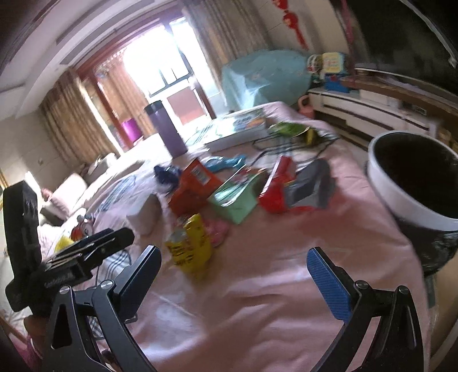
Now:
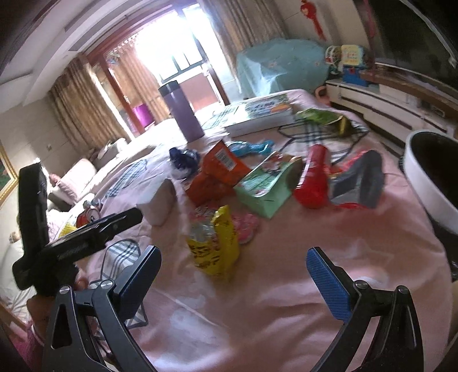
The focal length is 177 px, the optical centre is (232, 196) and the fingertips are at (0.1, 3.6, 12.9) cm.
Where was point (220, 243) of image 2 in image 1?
[192, 244]
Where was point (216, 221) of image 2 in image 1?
[188, 226]
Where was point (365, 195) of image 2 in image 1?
[324, 198]
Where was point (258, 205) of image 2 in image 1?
[227, 213]
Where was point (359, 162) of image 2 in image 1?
[314, 169]
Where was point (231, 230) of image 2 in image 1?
[201, 234]
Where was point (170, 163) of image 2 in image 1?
[154, 179]
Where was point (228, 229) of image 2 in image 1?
[199, 233]
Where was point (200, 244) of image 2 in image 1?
[176, 244]
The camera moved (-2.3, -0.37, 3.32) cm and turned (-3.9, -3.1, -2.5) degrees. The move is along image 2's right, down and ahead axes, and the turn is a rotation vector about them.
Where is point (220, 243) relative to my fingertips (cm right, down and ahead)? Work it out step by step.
Match in image 1: (192, 244)
Lens distortion: too large to triangulate
Estimated depth ≈ 14.0 cm
Right of the camera = (x - centre x) * depth / focal length = (220 - 232) * 14.0 / 177 = -0.9 cm
Down from the camera = (y - centre y) * depth / focal length = (243 - 196) * 14.0 / 177 = 3.7 cm
From the fingertips = (right, down, depth) - fingertips = (-0.9, 3.7, 14.0) - (0.1, 3.6, 12.9) = (-1.0, 0.1, 1.1) cm
Between the fingers? maybe
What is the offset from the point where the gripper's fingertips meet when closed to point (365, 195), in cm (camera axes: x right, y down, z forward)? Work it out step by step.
Match in image 1: (324, 198)
Lens distortion: too large to triangulate
Estimated depth ≈ 11.9 cm
Right of the camera ≈ 11.3 cm
Down from the camera ≈ -0.2 cm
From the fingertips = (right, down, depth) - fingertips = (11.3, -0.2, 11.9) - (0.1, 3.6, 12.9) = (11.2, -3.8, -1.0) cm
Between the fingers? no
